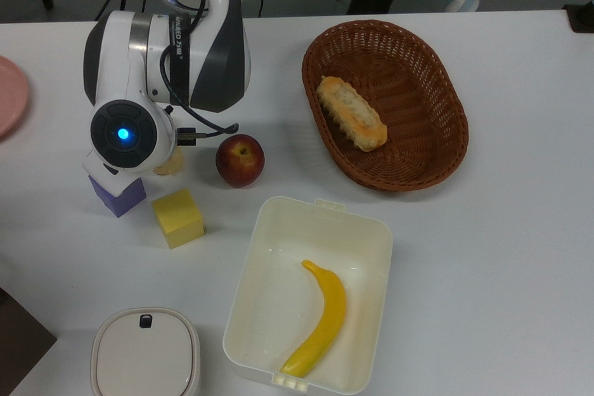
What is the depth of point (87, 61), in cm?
62.0
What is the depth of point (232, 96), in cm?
63.7
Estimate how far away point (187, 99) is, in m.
0.639
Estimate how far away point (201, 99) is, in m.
0.634
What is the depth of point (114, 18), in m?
0.610
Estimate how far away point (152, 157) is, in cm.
60.4
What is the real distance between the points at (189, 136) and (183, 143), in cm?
1.7
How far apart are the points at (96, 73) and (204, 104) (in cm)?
12.2
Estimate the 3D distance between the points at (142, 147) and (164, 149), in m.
0.041
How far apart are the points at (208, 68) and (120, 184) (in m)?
0.215
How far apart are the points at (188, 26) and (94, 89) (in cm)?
12.4
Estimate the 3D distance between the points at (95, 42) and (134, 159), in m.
0.137
